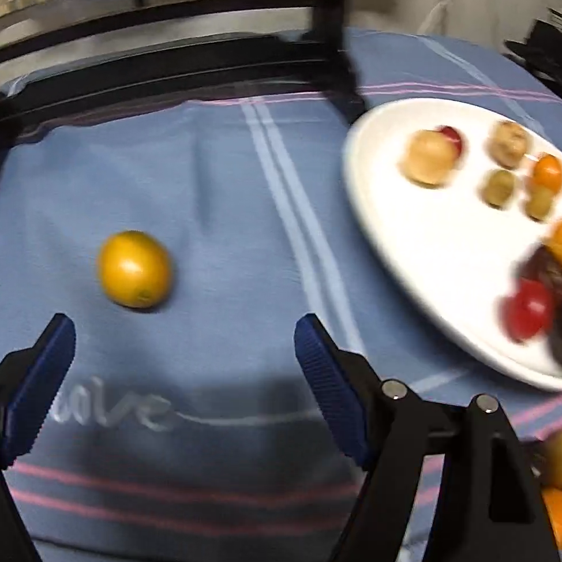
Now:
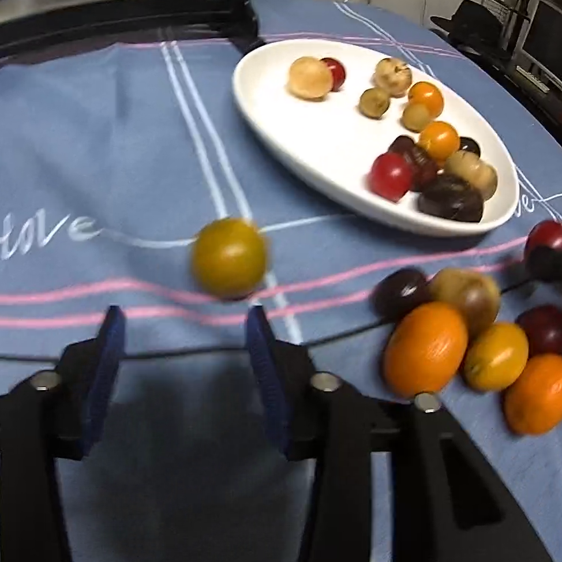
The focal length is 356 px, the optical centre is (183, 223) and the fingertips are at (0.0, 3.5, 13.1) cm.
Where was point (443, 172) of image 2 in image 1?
out of view
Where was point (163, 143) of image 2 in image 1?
[257, 256]
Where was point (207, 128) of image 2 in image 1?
[312, 234]
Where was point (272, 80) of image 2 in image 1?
[386, 161]
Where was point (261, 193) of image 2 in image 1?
[382, 343]
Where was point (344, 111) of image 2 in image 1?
[466, 200]
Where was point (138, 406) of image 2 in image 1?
out of view
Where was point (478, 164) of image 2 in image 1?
out of view
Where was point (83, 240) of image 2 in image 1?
[158, 433]
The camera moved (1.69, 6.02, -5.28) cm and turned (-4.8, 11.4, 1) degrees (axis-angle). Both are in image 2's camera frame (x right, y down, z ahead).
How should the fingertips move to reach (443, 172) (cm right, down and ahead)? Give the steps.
In image 1: out of view, so can't triangulate
Depth by eye ≈ 19.8 cm
Right of the camera ≈ 18.2 cm
Down from the camera ≈ -3.6 cm
Offset = (right, down, depth) - fingertips = (18.2, -3.6, 19.8) - (0.0, 3.5, 13.1) = (18.2, -7.1, 6.7) cm
Is that point where the fingertips would close? no
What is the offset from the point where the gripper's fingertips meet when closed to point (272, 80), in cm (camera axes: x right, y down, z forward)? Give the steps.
In image 1: (386, 161)
Lens distortion: too large to triangulate
Depth by eye ≈ 28.5 cm
Right of the camera ≈ 7.8 cm
Down from the camera ≈ -12.5 cm
Offset = (right, down, depth) - fingertips = (7.8, -12.5, 28.5) - (0.0, 3.5, 13.1) = (7.8, -16.0, 15.4) cm
Is that point where the fingertips would close? no
